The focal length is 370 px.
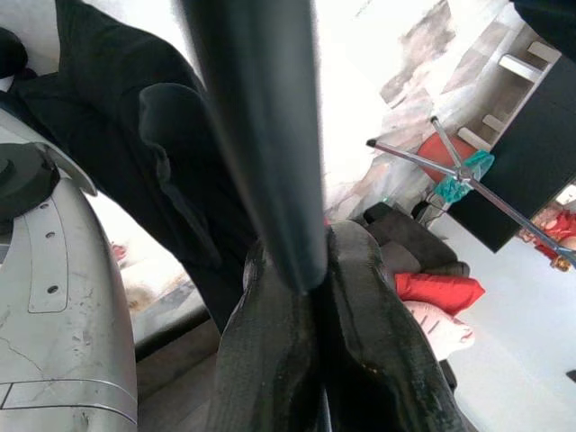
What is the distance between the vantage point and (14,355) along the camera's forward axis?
192mm

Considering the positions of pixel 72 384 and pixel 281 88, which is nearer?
pixel 281 88

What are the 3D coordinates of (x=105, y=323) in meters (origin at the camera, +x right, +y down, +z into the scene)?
(-0.116, 0.068, 0.230)

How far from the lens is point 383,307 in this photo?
2.44 inches

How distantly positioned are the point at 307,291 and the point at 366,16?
3.122 feet

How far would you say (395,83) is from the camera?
1.162m

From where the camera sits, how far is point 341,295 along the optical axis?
0.210 ft

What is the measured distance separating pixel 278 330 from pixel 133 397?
20.4 cm

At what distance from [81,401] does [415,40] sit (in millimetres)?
1125

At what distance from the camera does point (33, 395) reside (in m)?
0.180

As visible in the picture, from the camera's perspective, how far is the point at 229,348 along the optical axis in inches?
2.43

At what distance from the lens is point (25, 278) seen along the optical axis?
0.228 meters

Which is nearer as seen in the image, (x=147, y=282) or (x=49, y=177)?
(x=49, y=177)

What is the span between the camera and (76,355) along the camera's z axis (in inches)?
7.96

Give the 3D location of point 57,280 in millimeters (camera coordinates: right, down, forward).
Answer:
(-149, 41, 234)

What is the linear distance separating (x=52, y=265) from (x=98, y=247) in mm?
36

